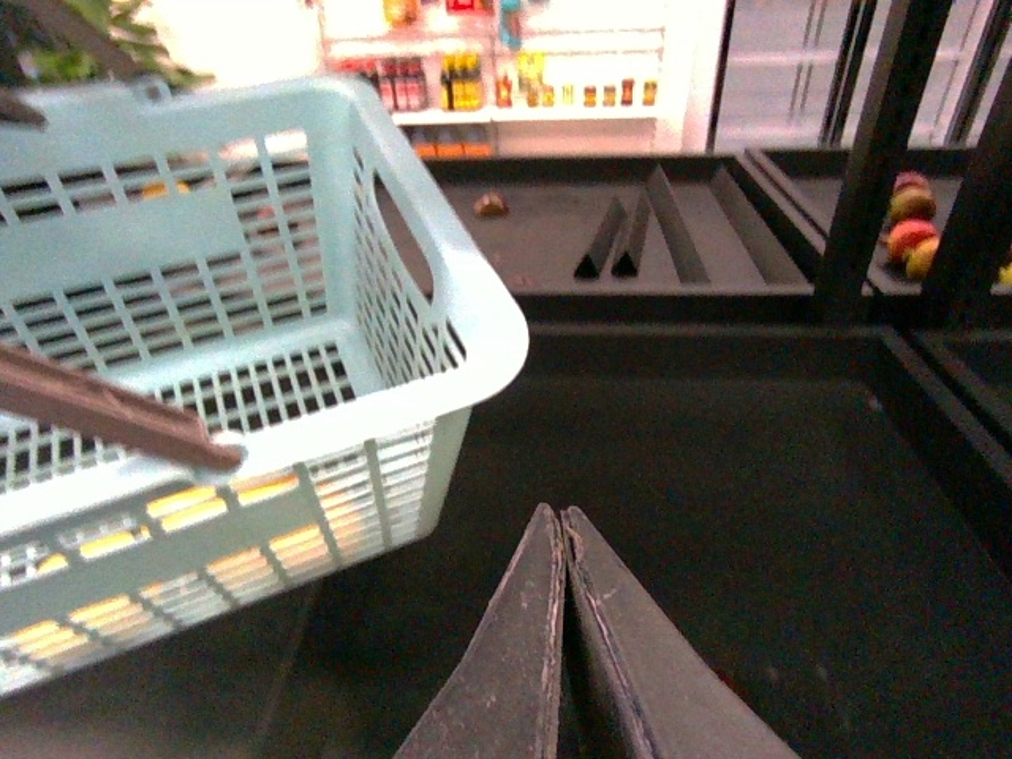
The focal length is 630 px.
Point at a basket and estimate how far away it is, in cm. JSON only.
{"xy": [198, 253], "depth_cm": 43.4}
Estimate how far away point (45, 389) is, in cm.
15.8
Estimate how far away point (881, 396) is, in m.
0.779
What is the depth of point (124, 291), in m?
0.433
